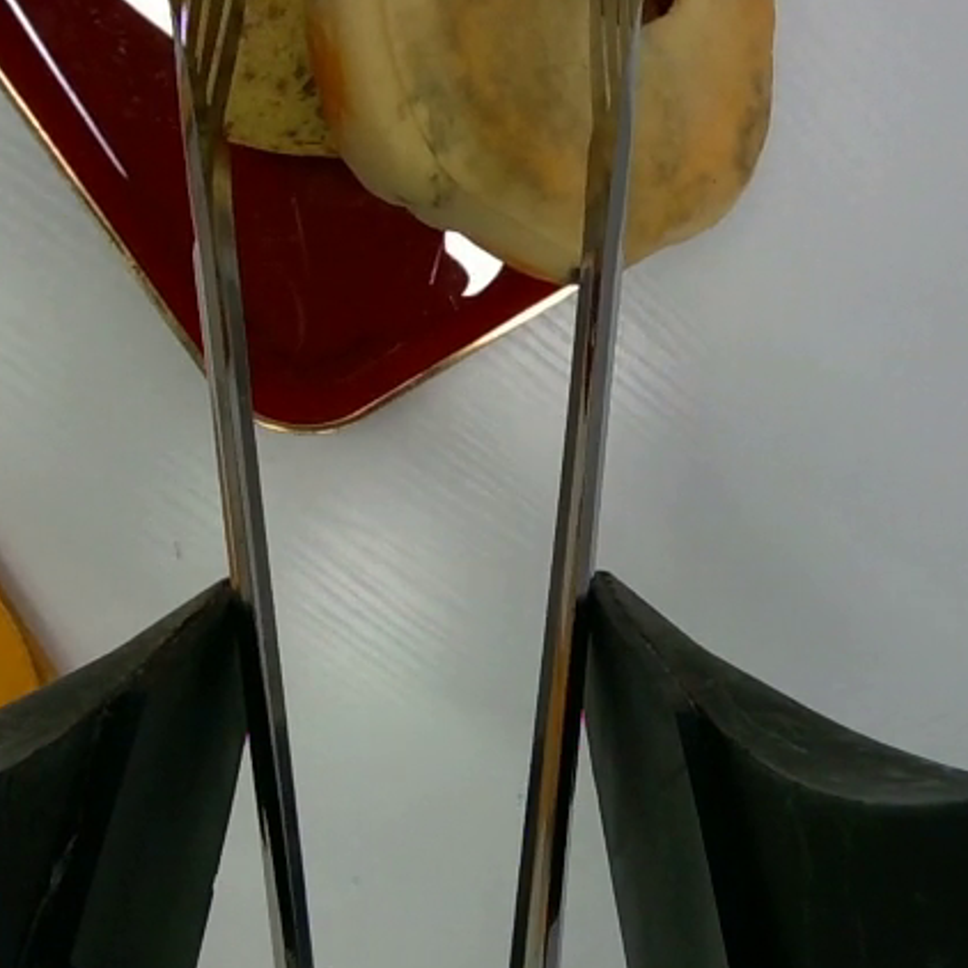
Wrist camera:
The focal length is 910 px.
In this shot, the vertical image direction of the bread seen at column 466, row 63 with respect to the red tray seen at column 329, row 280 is up.
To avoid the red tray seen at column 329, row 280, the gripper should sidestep right.
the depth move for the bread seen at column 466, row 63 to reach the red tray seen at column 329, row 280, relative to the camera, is farther
